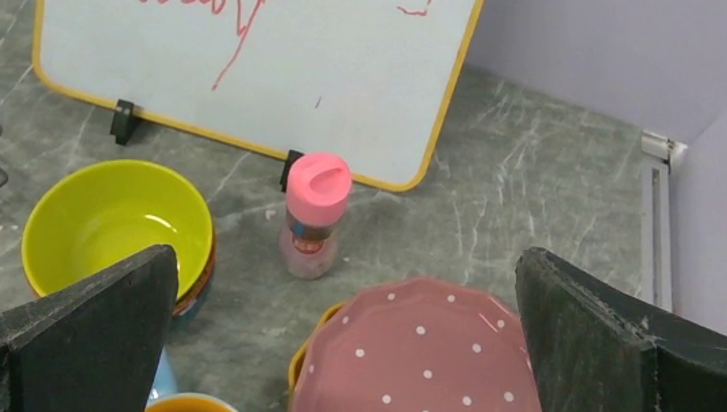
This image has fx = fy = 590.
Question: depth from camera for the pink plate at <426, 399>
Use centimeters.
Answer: 42.1

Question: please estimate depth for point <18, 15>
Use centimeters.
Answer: 56.7

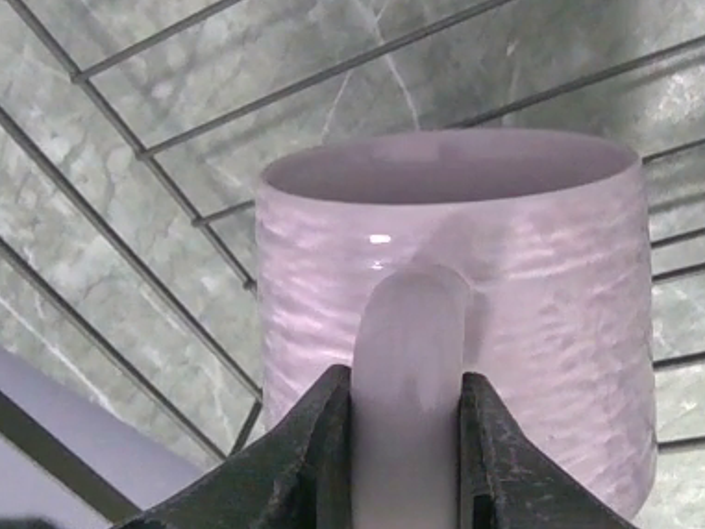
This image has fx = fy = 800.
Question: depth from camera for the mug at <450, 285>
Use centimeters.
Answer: 13.6

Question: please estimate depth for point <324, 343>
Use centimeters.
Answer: 17.2

